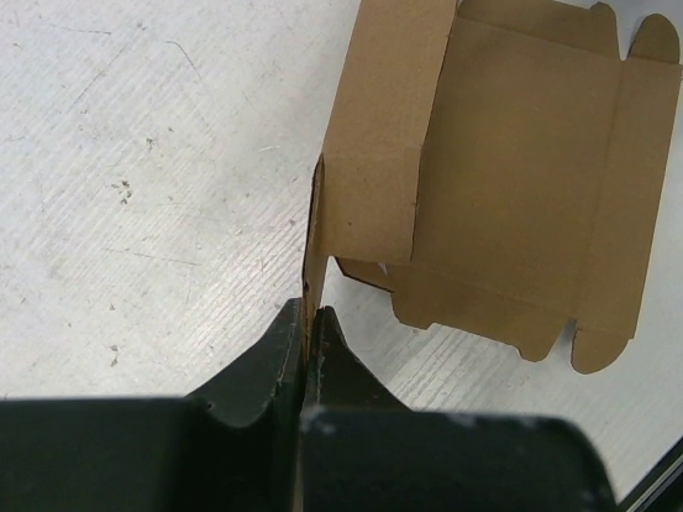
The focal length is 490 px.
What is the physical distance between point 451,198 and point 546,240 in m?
0.044

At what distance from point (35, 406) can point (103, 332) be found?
8.53 inches

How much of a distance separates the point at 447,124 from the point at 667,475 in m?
0.182

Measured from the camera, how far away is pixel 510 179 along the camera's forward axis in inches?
8.34

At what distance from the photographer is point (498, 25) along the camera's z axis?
0.220 m

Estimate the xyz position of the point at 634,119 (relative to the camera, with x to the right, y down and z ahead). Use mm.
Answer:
(127, -59, 213)

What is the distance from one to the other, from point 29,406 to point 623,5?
0.895ft

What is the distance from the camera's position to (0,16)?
23.5cm

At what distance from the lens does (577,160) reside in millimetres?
212

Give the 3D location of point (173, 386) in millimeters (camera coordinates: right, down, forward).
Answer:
(-79, 61, 225)

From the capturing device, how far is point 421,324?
8.71 inches

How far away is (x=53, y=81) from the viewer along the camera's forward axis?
0.233 meters

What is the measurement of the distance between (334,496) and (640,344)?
23.2cm

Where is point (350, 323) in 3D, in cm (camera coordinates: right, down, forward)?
(0.4, 3.1, 22.3)

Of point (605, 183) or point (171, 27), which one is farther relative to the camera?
point (171, 27)

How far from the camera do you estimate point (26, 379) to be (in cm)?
22.7

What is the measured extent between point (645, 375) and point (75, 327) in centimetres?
26.3

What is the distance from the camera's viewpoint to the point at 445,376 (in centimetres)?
22.1

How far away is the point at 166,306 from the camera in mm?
227
